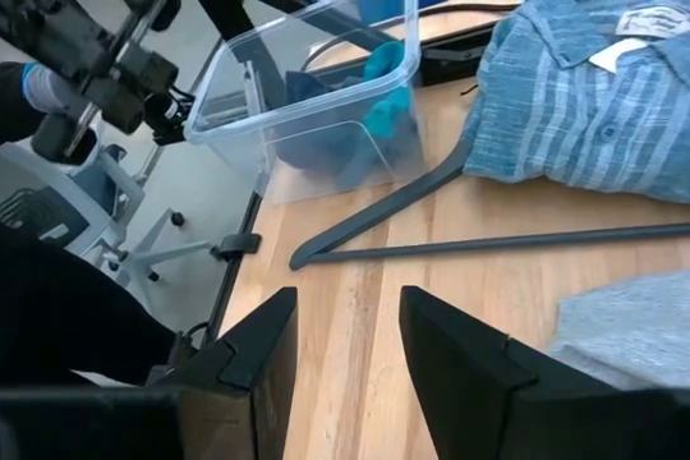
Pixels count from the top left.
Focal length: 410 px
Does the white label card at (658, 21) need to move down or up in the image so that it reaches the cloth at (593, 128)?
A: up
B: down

B

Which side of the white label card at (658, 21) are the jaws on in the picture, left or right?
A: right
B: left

B

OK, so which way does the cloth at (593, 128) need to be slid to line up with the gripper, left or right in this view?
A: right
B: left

B

